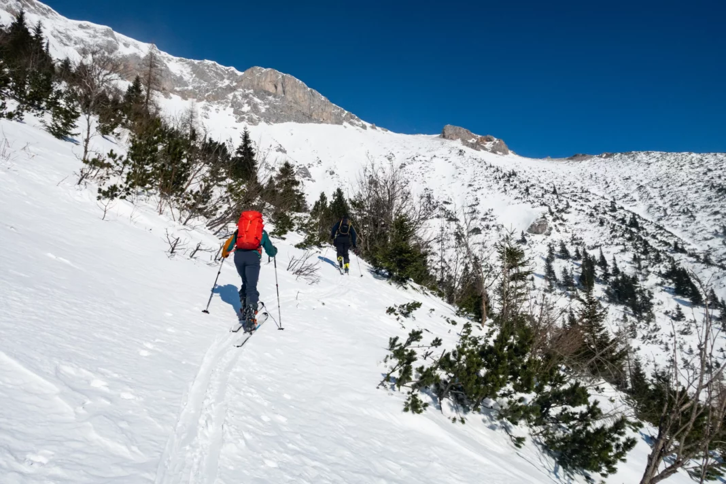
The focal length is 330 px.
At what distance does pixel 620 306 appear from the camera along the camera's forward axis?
71125 mm

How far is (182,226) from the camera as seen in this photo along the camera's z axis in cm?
1063

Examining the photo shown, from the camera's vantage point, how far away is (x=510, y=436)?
5211 millimetres

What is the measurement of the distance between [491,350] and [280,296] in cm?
473

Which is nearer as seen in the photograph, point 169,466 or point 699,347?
point 169,466

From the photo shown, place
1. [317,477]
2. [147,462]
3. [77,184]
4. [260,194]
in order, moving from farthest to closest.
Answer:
1. [260,194]
2. [77,184]
3. [317,477]
4. [147,462]

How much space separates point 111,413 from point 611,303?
90.1 meters

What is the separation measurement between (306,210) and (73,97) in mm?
16786

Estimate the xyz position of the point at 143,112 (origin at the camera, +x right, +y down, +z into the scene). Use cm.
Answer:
(-1516, -895, 2281)

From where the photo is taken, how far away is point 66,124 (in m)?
13.8

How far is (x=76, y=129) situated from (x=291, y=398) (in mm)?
19828

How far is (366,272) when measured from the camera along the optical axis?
46.1 feet

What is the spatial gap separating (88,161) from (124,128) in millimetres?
12791

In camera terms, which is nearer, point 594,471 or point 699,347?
point 699,347

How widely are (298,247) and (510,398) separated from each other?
10439 millimetres

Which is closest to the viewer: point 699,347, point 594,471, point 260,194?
point 699,347

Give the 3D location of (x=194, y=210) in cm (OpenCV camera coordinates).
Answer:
(-563, -105, 1100)

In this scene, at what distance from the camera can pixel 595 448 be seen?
15.7 ft

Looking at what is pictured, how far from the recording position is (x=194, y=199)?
1127cm

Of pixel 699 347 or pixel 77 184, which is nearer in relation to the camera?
pixel 699 347

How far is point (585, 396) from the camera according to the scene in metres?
5.20

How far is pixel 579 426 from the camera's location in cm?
551

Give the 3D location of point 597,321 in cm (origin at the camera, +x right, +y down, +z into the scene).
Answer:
(1189, 404, 1670)
